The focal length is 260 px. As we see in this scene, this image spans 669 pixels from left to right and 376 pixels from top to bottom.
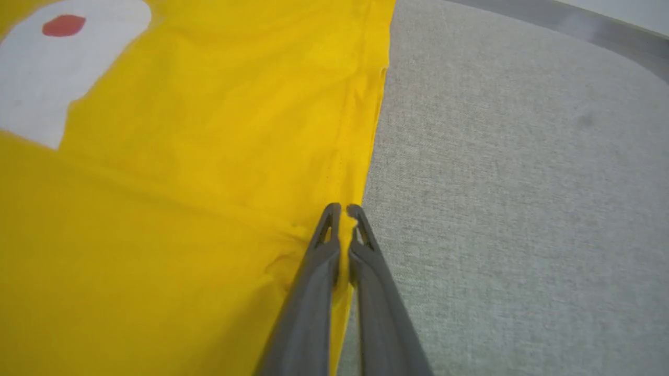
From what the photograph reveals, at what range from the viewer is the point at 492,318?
0.354 ft

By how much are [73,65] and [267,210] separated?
13.0 cm

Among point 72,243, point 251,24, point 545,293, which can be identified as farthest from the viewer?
point 251,24

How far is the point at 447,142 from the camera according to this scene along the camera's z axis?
13.9cm

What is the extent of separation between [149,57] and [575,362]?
249mm

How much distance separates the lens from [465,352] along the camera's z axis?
102 mm

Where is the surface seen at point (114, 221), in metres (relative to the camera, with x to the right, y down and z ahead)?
(-0.088, 0.014, 0.100)

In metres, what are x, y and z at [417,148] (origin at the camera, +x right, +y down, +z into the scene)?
(0.043, -0.020, 0.135)

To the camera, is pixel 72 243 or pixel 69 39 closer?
pixel 72 243

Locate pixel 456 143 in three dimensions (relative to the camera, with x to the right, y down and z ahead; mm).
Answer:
(66, -23, 139)

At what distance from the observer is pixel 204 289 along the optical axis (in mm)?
96

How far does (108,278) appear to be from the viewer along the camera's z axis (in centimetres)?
9.3

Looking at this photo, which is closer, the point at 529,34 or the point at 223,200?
the point at 223,200

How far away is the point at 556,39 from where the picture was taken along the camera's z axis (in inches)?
8.00

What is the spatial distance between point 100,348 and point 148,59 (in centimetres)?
13.1

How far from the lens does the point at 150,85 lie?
4.89 inches

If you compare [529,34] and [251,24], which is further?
[529,34]

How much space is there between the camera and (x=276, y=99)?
0.431ft

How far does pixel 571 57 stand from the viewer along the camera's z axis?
19.3cm

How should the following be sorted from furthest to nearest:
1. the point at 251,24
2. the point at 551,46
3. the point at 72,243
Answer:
1. the point at 551,46
2. the point at 251,24
3. the point at 72,243

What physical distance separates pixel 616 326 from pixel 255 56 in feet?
0.744

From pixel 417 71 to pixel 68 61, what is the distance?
0.193 metres

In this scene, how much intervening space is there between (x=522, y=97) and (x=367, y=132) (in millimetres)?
112
